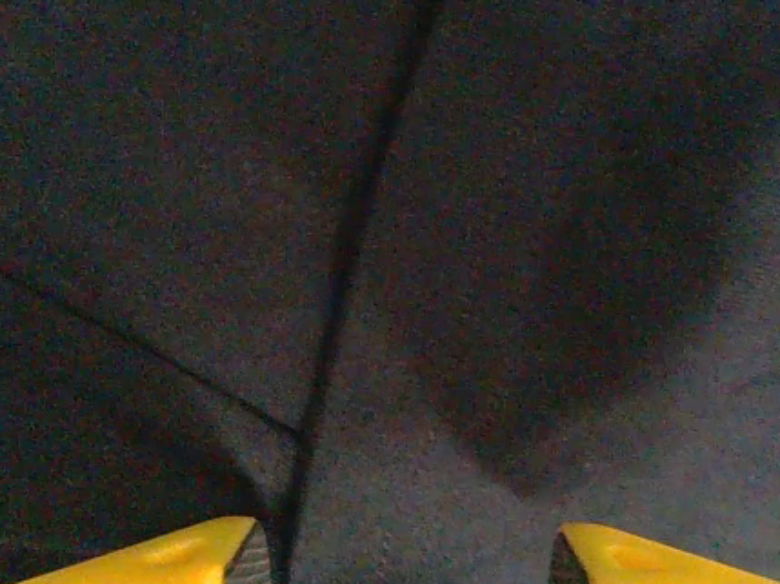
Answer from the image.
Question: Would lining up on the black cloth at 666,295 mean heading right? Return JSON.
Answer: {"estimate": true}

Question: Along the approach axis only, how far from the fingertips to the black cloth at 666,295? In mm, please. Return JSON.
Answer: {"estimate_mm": 36}

